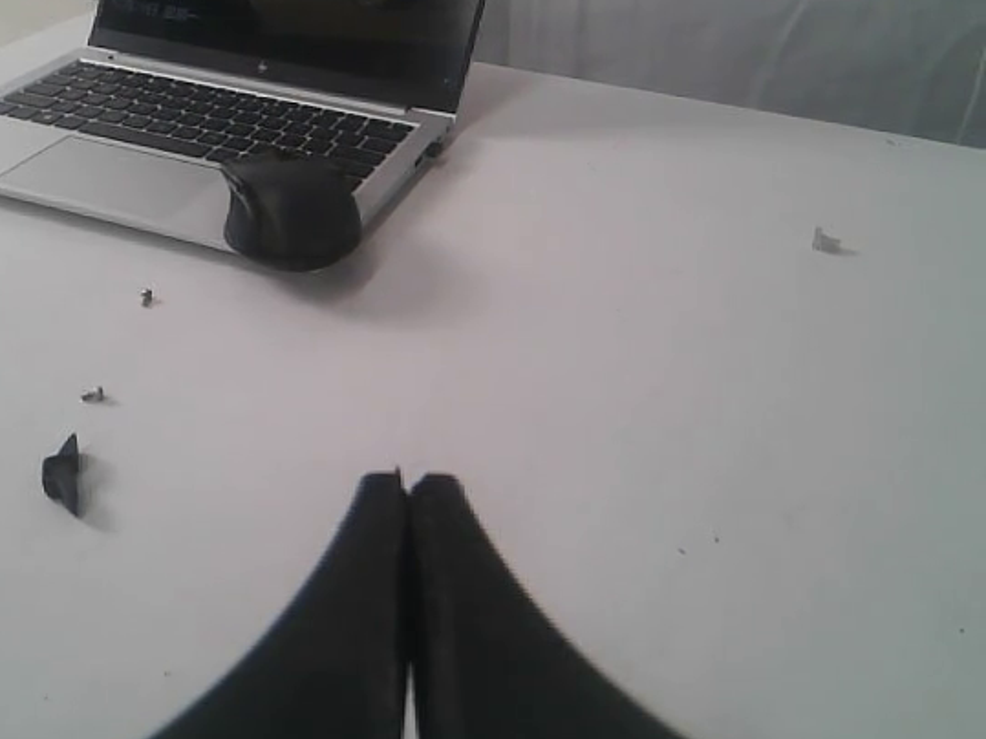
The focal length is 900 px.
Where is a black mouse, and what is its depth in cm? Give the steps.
Pixel: (293, 220)
Endpoints: (230, 215), (358, 208)
Size in pixels = sqrt((358 - 230)**2 + (215 - 208)**2) = 128 px
True size ~ 6.5 cm
Depth = focal length * true size / size in pixels = 900 * 6.5 / 128 = 45.7 cm
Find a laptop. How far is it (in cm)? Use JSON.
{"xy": [288, 26], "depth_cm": 63.7}
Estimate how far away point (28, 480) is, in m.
0.341
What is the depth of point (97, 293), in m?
0.444
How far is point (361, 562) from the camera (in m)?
0.091
